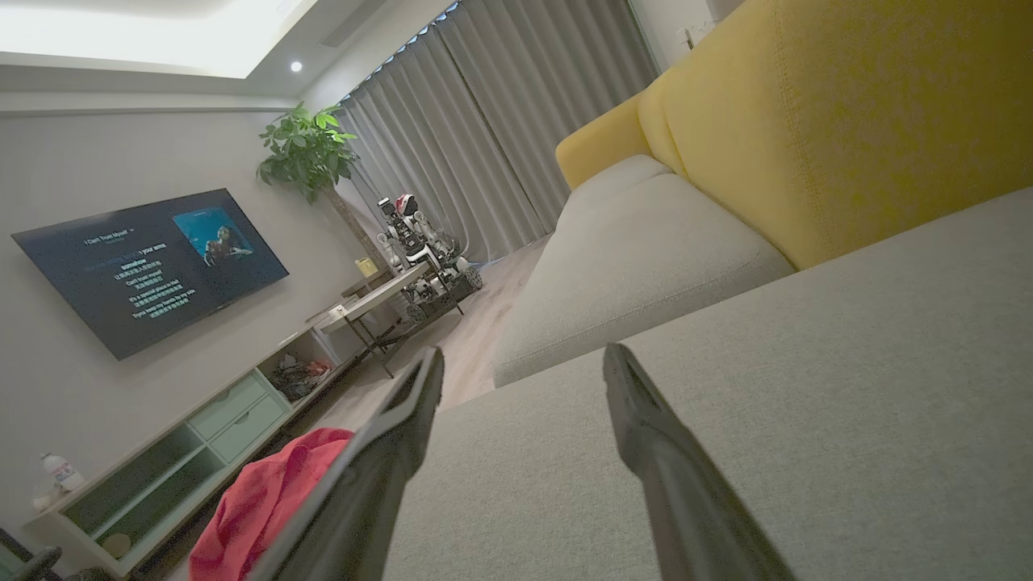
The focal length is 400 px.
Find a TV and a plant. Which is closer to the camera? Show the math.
TV: pixel (146, 266), depth ≈ 215.0 cm
Plant: pixel (311, 149), depth ≈ 323.4 cm
Depths: 215.0 < 323.4
Answer: TV
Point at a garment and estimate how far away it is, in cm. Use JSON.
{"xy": [266, 501], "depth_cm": 43.1}
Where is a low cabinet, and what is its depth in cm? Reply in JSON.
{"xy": [211, 436], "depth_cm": 191.6}
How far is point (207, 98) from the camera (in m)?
2.93
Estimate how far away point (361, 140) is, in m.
3.99
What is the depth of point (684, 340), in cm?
43.1
